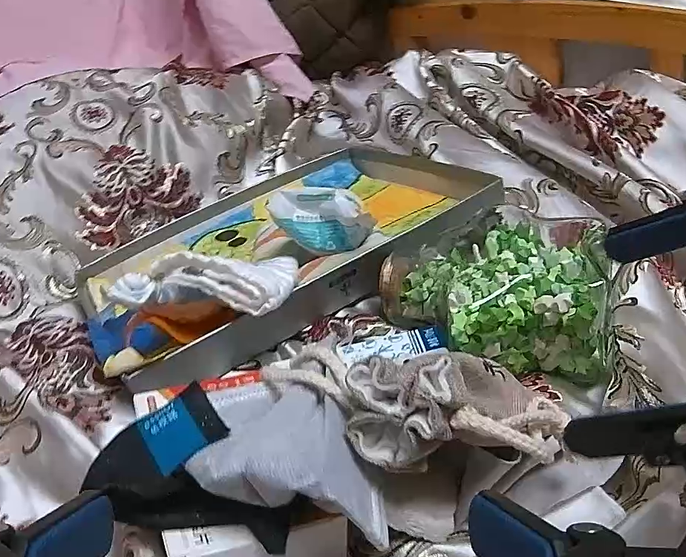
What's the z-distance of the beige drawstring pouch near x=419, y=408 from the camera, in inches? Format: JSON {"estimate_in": 7.5}
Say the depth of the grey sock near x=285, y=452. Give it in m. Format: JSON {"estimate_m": 0.183}
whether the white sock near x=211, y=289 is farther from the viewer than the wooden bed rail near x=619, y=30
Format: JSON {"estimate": false}
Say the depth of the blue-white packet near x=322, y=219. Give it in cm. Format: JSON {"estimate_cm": 43.4}
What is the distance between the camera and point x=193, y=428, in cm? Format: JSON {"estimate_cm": 20.5}
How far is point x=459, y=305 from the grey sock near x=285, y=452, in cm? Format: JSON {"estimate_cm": 18.8}
